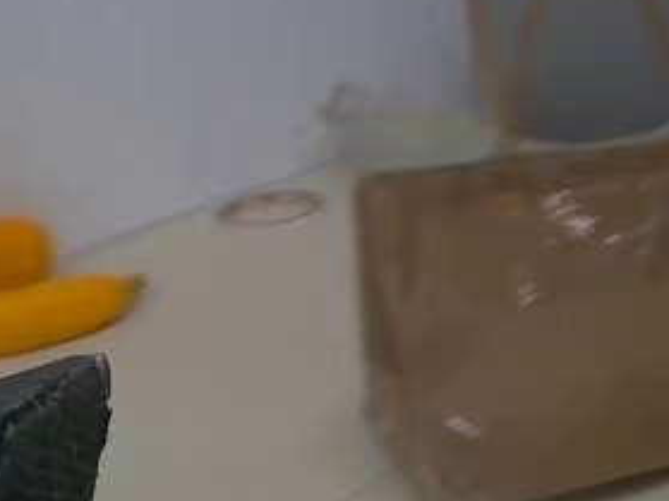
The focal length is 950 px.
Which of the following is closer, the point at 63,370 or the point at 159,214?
the point at 63,370

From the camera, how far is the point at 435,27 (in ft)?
3.023

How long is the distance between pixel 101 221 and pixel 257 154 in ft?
0.507

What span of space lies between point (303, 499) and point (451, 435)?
0.278ft

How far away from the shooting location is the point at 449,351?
1.132 feet

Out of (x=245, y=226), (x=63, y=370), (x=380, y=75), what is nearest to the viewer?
(x=63, y=370)

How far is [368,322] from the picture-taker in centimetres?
35.9

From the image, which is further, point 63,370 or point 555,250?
point 555,250

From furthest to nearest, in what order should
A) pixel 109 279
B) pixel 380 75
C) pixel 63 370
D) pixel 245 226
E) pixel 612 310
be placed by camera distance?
pixel 380 75
pixel 245 226
pixel 109 279
pixel 612 310
pixel 63 370

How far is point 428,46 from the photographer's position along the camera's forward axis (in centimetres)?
92.0

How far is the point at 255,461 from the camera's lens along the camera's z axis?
41.8 cm

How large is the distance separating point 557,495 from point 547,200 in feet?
0.369

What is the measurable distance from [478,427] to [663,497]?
0.270 ft

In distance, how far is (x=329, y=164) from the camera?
0.871m

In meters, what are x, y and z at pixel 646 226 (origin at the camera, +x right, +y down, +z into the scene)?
(0.121, -0.009, 0.370)

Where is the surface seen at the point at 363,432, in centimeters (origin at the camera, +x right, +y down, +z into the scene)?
(1.3, 8.3, 42.8)

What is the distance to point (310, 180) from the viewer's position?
83.3 cm

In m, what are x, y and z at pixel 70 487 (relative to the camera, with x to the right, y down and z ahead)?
(-0.025, 0.023, 0.090)

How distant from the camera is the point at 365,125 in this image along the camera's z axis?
2.599ft

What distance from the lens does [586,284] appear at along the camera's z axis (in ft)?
1.192

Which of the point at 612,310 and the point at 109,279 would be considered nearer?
the point at 612,310

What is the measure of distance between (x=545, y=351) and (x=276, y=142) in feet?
1.705

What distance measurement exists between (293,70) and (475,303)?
0.519 m
